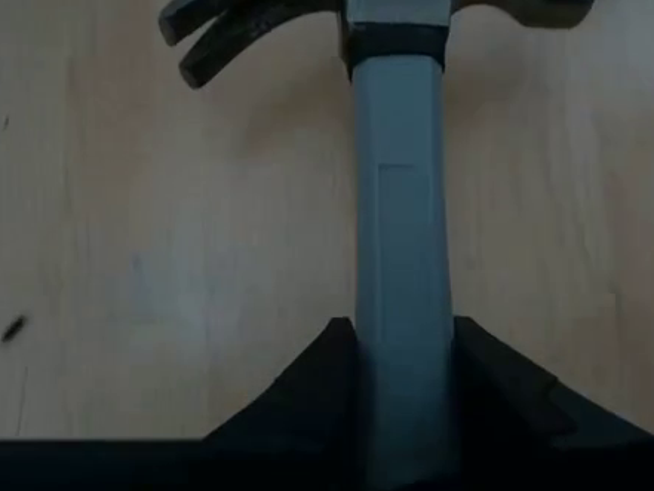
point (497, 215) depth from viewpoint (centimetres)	15.3
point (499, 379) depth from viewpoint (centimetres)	7.4
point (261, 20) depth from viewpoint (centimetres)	11.8
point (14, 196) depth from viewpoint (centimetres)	15.2
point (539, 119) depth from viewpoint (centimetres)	16.1
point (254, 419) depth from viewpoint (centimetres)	6.3
